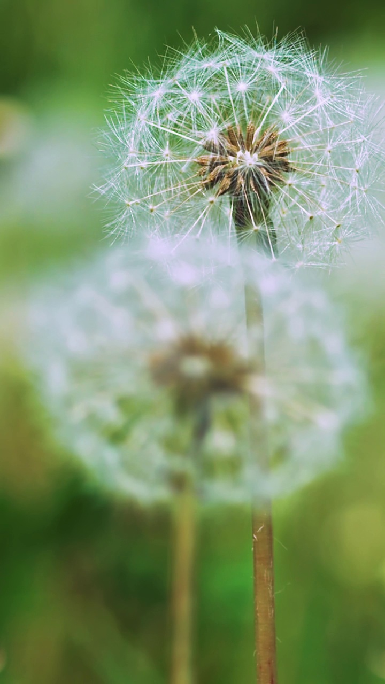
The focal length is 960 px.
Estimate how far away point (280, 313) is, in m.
0.126
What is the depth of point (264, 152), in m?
0.096
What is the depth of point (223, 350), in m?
0.121
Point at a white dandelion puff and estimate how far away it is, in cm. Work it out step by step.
Location: (192, 370)
Edges: (33, 337), (362, 405)
Span in the image = √((362 − 33)² + (405 − 337)²) = 336 px
Real span ≈ 4.4 cm
Depth = focal length × real span ÷ span in the image = 960 × 4.4 ÷ 336 = 12.6 cm
